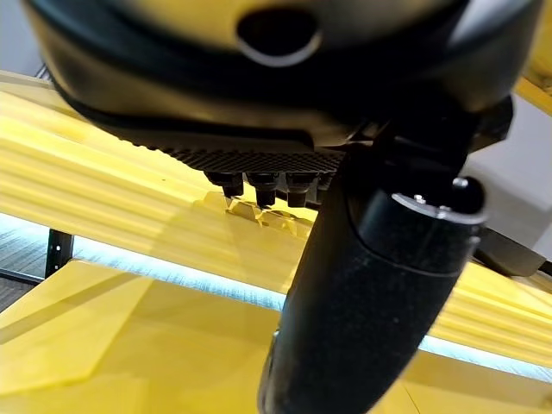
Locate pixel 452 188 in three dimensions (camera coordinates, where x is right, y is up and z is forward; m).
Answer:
(0.036, 0.006, 0.057)

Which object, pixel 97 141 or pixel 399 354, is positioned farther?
pixel 97 141

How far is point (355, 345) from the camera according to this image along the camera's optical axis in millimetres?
68

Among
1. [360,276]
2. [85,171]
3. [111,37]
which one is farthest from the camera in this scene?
[85,171]

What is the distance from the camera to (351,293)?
0.215 ft

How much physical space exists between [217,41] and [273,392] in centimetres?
10.0

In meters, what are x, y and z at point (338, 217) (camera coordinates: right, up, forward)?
(0.013, 0.000, 0.065)

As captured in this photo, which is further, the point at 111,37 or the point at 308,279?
the point at 308,279

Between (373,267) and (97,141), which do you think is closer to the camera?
(373,267)

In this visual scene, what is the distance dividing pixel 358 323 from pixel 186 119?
0.063 m

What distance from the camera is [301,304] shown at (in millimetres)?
77

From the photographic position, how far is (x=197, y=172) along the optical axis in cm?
15.5

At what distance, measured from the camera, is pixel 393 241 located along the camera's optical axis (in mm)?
57

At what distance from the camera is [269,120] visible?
0.055 m

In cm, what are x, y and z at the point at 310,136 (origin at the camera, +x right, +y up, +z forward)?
(0.5, 1.9, 6.1)

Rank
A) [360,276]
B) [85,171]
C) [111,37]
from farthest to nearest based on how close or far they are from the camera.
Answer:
[85,171], [360,276], [111,37]

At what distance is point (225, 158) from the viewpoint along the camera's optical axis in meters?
0.081

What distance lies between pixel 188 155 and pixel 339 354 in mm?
70

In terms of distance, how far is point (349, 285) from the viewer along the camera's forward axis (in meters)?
0.065

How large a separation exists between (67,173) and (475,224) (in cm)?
17.3

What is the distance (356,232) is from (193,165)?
0.058 meters

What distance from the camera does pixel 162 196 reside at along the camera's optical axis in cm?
14.2

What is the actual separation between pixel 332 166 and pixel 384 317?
0.150 feet
